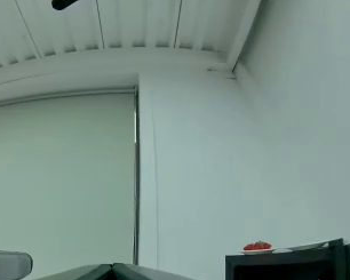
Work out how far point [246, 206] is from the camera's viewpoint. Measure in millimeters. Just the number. 1122
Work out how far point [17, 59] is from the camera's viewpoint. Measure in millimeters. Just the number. 1424
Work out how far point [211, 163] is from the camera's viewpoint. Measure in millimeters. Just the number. 1257
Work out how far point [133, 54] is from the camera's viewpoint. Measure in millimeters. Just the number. 1746
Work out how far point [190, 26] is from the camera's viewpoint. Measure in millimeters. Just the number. 1735
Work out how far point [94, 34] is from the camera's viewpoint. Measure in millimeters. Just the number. 1582
